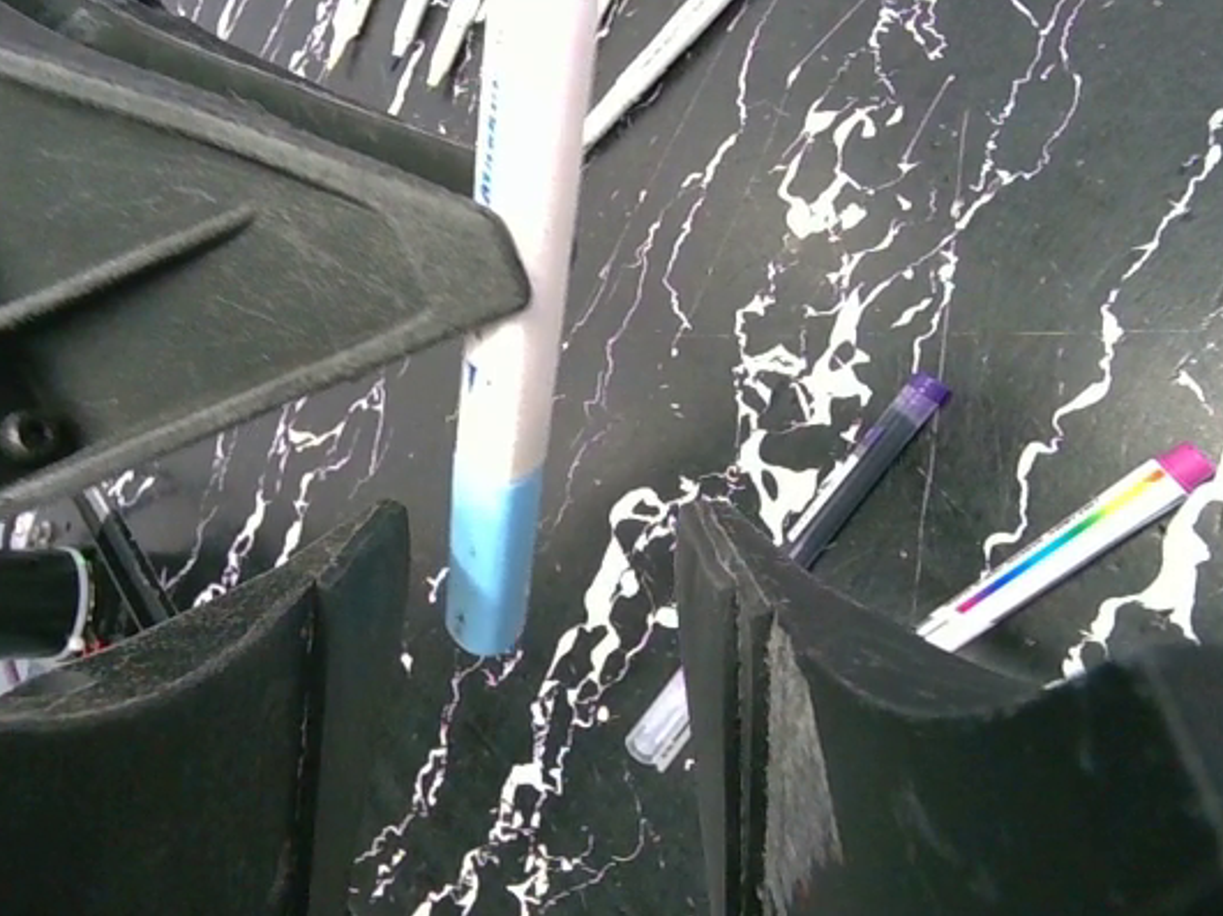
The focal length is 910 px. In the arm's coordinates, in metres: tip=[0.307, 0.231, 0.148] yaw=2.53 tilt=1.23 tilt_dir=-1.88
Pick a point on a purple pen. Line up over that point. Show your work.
Purple pen: pixel (848, 485)
Spot straight below the gripper: (540, 514)
Gap right in the picture ≈ 0.001 m
Gap up in the picture ≈ 0.019 m
Picture right, in the arm's axes = (cos(yaw), sin(yaw)) = (cos(2.53), sin(2.53)) = (-0.819, 0.574)
Picture up, in the arm's axes = (-sin(yaw), cos(yaw)) = (-0.574, -0.819)
Move = gap right × picture right + gap up × picture up = 0.001 × (-0.819, 0.574) + 0.019 × (-0.574, -0.819) = (-0.012, -0.015) m
Goal = tip + move = (0.307, 0.231) + (-0.012, -0.015) = (0.295, 0.216) m
Length of the move = √((-0.012)² + (-0.015)²) = 0.019 m
Lined up already (within 0.02 m)? 0.019 < 0.02, so yes
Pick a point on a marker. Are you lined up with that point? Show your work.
Marker: pixel (612, 109)
Spot straight below the gripper: (540, 514)
Gap right in the picture ≈ -0.072 m (measured in the arm's xy plane; from this camera angle, the point appears right of the landing spot)
Gap up in the picture ≈ 0.161 m
Picture right, in the arm's axes = (cos(yaw), sin(yaw)) = (cos(2.53), sin(2.53)) = (-0.819, 0.574)
Picture up, in the arm's axes = (-sin(yaw), cos(yaw)) = (-0.574, -0.819)
Move = gap right × picture right + gap up × picture up = -0.072 × (-0.819, 0.574) + 0.161 × (-0.574, -0.819) = (-0.033, -0.173) m
Goal = tip + move = (0.307, 0.231) + (-0.033, -0.173) = (0.274, 0.058) m
Length of the move = √((-0.033)² + (-0.173)²) = 0.176 m
Lined up (within 0.02 m)? 0.176 ≥ 0.02, so no
